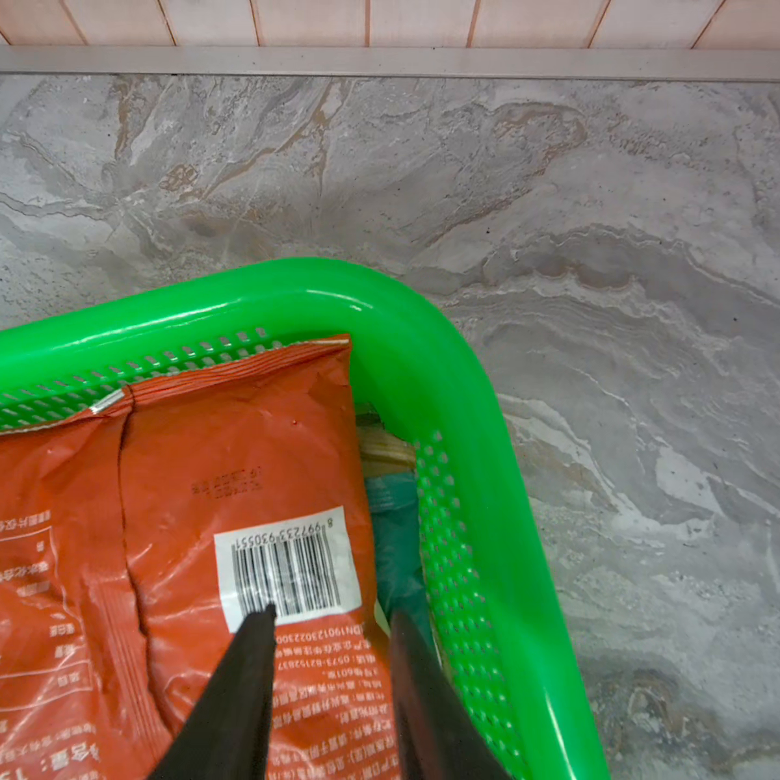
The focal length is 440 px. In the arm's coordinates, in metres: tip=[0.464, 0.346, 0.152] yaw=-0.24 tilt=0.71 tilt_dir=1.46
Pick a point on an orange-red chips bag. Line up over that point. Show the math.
Orange-red chips bag: pixel (249, 529)
Going straight down, the gripper lands at: (353, 581)
Error right in the image ≈ -0.036 m
Error up in the image ≈ 0.017 m
Image right, in the arm's axes = (cos(yaw), sin(yaw)) = (cos(-0.24), sin(-0.24)) = (0.971, -0.238)
Image up, in the arm's axes = (-sin(yaw), cos(yaw)) = (0.238, 0.971)
Move = error right × image right + error up × image up = -0.036 × (0.971, -0.238) + 0.017 × (0.238, 0.971) = (-0.031, 0.025) m
Goal = tip + move = (0.464, 0.346) + (-0.031, 0.025) = (0.433, 0.371) m
Distance to move = √((-0.031)² + 0.025²) = 0.040 m
Lined up already (within 0.02 m)? 0.040 ≥ 0.02, so no
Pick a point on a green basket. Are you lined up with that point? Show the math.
Green basket: pixel (441, 380)
Going straight down, the gripper lands at: (353, 581)
Error right in the image ≈ 0.032 m
Error up in the image ≈ 0.063 m
Image right, in the arm's axes = (cos(yaw), sin(yaw)) = (cos(-0.24), sin(-0.24)) = (0.971, -0.238)
Image up, in the arm's axes = (-sin(yaw), cos(yaw)) = (0.238, 0.971)
Move = error right × image right + error up × image up = 0.032 × (0.971, -0.238) + 0.063 × (0.238, 0.971) = (0.046, 0.054) m
Goal = tip + move = (0.464, 0.346) + (0.046, 0.054) = (0.510, 0.400) m
Distance to move = √(0.046² + 0.054²) = 0.071 m
Lined up (within 0.02 m)? 0.071 ≥ 0.02, so no
